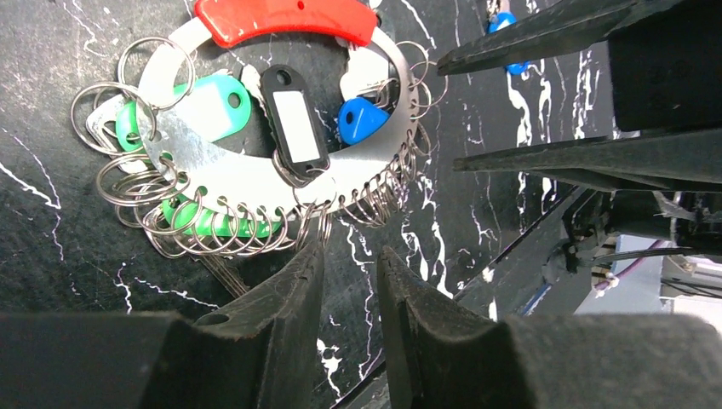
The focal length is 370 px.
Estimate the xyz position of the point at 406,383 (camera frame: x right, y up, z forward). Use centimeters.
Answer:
(1.1, -3.7, 7.7)

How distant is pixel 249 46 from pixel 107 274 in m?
0.099

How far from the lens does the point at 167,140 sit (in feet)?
0.401

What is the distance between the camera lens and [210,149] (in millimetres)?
132

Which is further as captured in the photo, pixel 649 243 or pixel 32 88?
pixel 649 243

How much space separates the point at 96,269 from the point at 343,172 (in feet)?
0.329

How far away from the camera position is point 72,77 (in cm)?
11.2

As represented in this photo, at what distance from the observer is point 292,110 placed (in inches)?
5.94

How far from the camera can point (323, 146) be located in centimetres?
15.8

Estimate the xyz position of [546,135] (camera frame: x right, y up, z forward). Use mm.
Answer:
(162, 61, 308)

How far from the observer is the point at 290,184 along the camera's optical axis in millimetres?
152

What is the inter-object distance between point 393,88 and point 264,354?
160 millimetres

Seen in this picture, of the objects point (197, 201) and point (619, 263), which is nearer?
point (197, 201)

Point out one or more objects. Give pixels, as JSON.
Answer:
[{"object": "small wire rings", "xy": [136, 183]}, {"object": "keyring", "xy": [255, 175]}]

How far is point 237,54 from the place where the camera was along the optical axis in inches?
5.61

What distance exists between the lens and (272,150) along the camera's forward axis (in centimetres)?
15.6

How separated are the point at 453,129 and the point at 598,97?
0.788ft

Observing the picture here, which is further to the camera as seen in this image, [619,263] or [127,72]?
[619,263]
